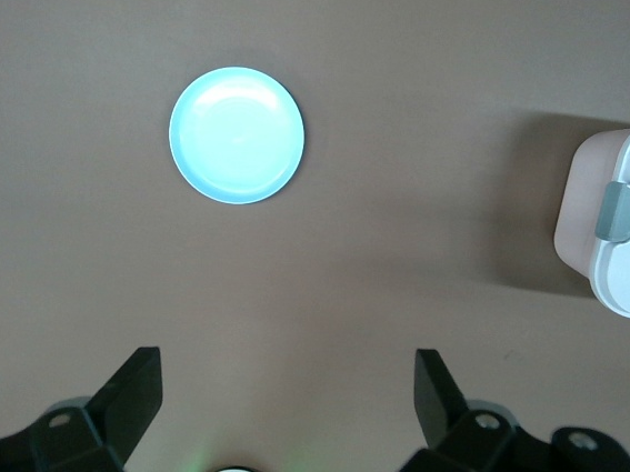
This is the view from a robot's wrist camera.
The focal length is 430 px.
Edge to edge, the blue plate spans seven inches.
